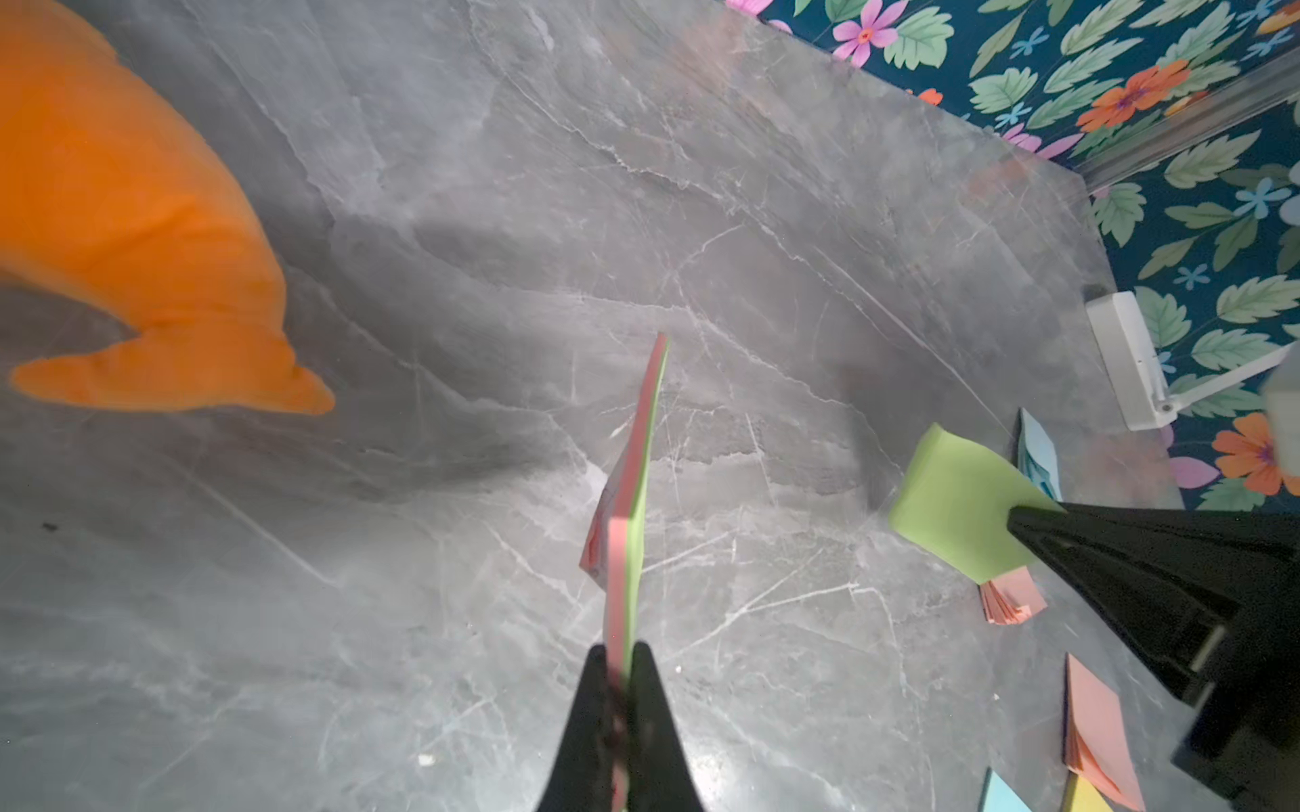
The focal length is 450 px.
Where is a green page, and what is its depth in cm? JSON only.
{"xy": [963, 486], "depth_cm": 22.2}
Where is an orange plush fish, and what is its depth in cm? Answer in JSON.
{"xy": [128, 221], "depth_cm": 12.1}
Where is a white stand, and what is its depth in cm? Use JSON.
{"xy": [1148, 407], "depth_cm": 48.6}
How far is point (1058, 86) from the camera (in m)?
0.474
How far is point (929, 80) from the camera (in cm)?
44.6
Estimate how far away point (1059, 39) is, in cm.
42.4
